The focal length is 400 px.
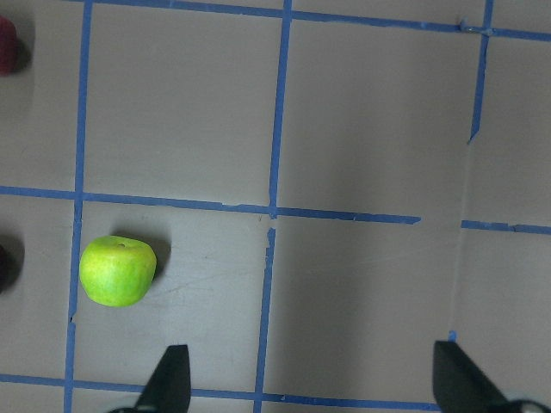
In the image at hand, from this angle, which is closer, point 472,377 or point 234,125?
point 472,377

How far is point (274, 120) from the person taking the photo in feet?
1.595

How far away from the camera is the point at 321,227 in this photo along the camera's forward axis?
0.495m

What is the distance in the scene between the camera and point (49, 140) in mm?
483

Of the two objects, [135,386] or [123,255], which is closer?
[123,255]

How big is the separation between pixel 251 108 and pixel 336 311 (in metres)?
0.273

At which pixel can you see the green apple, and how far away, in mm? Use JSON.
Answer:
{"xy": [117, 271], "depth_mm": 430}

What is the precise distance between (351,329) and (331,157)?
0.717 feet

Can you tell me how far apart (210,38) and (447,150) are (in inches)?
12.53

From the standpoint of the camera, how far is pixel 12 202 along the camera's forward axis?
1.599 ft

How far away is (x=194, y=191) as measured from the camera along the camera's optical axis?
1.608 ft

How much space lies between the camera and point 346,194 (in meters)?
0.493

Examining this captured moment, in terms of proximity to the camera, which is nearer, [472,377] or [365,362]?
[472,377]

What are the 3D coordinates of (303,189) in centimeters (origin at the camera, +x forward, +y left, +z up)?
(49.2, -3.2, 2.3)

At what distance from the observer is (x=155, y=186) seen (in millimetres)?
489

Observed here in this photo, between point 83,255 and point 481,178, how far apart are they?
1.571 feet

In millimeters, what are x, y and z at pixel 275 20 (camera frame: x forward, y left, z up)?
(479, 2, 226)

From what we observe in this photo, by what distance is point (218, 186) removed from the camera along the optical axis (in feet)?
1.608
